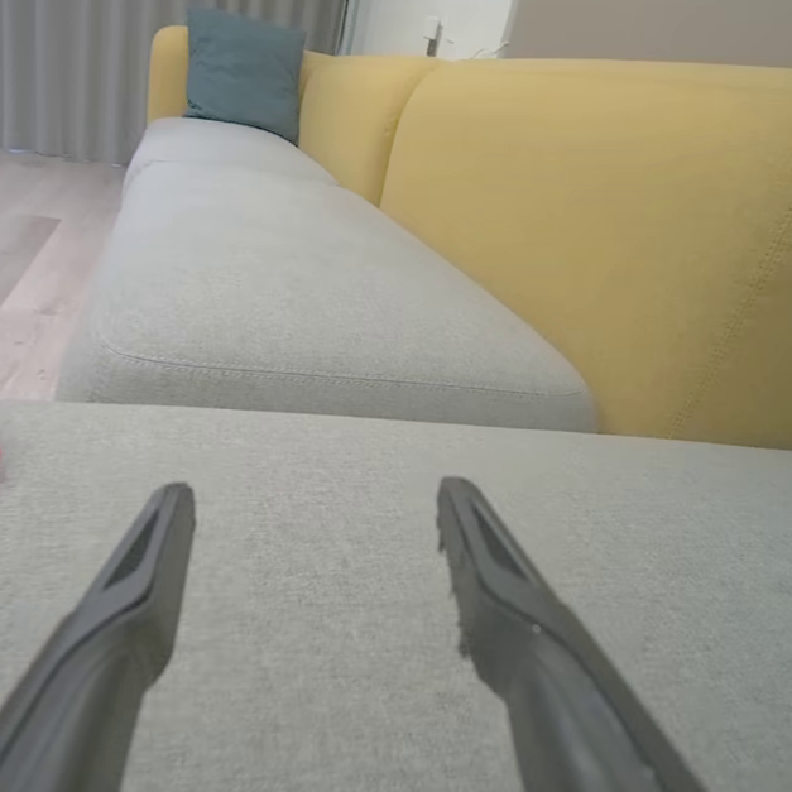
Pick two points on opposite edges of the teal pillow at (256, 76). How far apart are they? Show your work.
True size: about 42.7 cm
Edges: (189, 70), (298, 80)
Size in the image = sqrt((298 - 189)^2 + (80 - 70)^2) = 109 px
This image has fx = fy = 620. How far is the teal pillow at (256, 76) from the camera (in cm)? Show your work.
Distance = focal length * true size / size in the image = 620 * 42.7 / 109 = 242.9 cm
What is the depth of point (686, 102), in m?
0.659
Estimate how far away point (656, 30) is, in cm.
110.4
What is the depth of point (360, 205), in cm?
129.2
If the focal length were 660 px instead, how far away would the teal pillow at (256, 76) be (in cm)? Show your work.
Distance = focal length * true size / size in the image = 660 * 42.7 / 109 = 258.6 cm
